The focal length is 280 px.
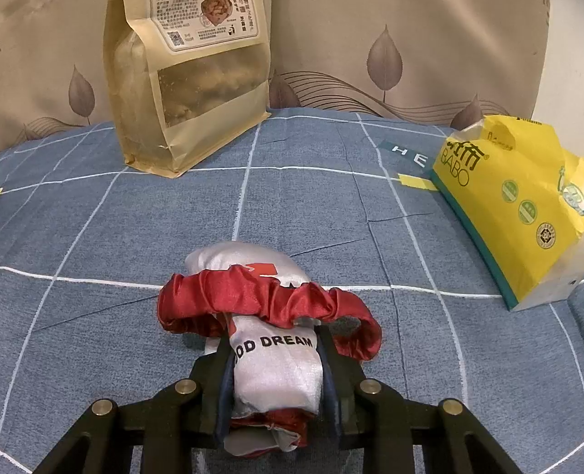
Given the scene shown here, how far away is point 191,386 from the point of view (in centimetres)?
7.0

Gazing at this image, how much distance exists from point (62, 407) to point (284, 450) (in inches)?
4.39

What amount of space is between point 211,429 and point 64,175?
312mm

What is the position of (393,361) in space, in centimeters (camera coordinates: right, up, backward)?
(5.0, -5.9, -12.0)

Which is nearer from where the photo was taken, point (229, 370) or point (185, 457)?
point (185, 457)

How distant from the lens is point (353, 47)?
0.299 metres

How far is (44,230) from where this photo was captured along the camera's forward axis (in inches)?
6.69

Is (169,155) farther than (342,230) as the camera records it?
Yes

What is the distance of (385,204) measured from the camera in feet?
0.685

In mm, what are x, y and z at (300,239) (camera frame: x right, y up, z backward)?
(5, -2, -175)

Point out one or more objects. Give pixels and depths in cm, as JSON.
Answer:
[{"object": "white satin pouch", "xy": [271, 363], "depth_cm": 8.3}, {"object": "red scrunchie", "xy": [267, 298], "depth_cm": 9.8}, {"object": "blue checked cloth", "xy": [321, 207], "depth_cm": 19.9}]

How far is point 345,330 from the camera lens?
0.390ft

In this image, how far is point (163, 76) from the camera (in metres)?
0.167

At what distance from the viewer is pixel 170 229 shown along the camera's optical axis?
177 mm

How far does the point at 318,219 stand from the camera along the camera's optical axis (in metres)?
0.190

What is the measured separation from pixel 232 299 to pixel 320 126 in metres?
0.264

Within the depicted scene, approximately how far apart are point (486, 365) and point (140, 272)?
0.684ft

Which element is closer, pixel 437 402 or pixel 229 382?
pixel 229 382
